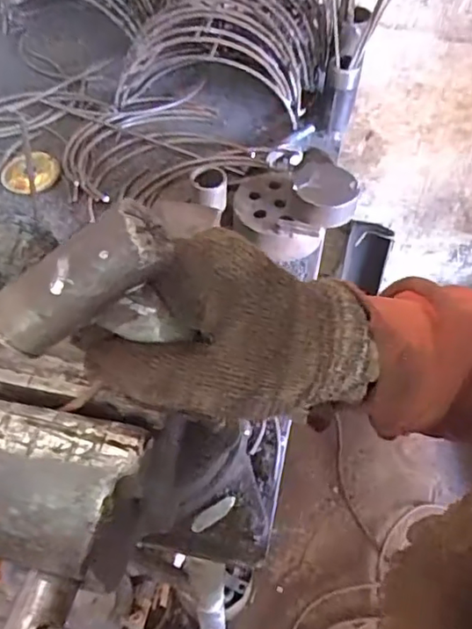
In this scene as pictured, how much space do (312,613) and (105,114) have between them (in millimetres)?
1054

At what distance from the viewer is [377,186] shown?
1.242 metres

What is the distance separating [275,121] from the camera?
0.830 metres

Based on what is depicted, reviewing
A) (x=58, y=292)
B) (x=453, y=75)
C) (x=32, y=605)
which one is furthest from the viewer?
(x=453, y=75)

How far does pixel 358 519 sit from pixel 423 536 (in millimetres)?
1153

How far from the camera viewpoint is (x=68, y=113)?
78.4 centimetres

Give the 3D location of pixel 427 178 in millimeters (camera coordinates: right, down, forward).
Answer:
(402, -285, 1205)

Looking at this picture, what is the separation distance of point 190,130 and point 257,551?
0.563m

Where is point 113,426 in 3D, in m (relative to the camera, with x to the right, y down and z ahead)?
(-0.064, 0.059, 0.301)

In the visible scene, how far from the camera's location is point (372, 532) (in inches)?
52.13

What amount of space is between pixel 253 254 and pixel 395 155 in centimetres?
102.7

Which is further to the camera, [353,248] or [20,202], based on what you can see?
[353,248]

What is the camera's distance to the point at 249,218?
0.641 metres

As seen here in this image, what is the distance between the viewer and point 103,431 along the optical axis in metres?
0.299

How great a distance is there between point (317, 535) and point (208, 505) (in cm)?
94.5

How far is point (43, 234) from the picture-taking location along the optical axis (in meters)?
0.555

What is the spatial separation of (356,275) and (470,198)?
28.7cm

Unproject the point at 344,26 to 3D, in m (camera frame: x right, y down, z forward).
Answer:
(0.138, -0.365, 0.727)

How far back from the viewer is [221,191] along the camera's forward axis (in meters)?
0.630

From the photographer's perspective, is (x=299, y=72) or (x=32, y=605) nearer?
(x=32, y=605)

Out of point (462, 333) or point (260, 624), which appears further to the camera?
point (260, 624)

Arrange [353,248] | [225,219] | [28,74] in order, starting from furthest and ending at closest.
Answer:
[353,248] > [28,74] > [225,219]

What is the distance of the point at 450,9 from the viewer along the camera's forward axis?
3.112 ft
